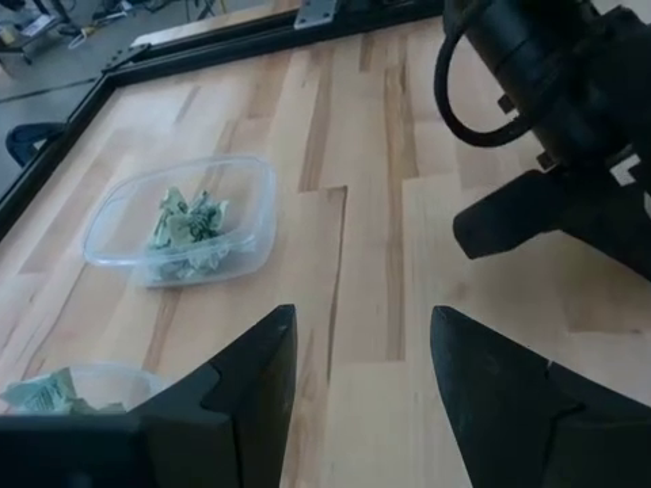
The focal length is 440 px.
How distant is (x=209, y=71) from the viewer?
0.575 meters

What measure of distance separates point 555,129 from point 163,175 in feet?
1.152

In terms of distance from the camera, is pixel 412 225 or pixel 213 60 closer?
pixel 412 225

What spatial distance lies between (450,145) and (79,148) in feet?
1.436

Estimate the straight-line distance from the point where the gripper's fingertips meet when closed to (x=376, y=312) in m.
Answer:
0.167

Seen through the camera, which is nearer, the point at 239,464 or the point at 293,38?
the point at 239,464

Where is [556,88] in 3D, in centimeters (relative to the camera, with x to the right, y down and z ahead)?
(11.4, -7.6, 21.5)

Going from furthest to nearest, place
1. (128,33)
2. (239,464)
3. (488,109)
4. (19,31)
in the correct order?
(19,31) > (128,33) > (488,109) > (239,464)

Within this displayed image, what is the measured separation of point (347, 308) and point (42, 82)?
147.59 inches

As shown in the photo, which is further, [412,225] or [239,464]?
[412,225]

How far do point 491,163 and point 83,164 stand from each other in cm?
43.8

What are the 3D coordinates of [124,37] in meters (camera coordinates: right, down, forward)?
(-1.523, -1.564, 3.308)

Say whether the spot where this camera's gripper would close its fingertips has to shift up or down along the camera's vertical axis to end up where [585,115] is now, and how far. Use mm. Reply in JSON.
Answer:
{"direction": "up", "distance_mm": 83}

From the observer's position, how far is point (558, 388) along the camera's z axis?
0.214ft

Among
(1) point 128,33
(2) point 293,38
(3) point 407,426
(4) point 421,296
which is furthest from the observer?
(1) point 128,33

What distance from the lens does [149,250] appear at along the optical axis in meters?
0.335

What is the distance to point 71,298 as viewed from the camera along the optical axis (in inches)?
14.00

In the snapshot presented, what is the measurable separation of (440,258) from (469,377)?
0.210 m

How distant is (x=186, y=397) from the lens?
6.2cm

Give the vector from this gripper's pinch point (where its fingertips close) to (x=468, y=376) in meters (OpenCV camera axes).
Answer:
(0.017, 0.005, -0.026)

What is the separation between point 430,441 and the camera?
0.216m

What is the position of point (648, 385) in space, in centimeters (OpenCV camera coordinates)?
(15.4, 6.8, 20.6)

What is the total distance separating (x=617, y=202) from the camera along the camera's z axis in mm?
213

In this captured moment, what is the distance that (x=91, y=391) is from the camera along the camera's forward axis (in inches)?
11.34

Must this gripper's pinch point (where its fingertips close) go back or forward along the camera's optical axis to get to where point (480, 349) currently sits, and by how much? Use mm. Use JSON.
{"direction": "back", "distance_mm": 30}

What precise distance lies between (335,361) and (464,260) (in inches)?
4.07

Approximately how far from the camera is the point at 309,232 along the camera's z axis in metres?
0.334
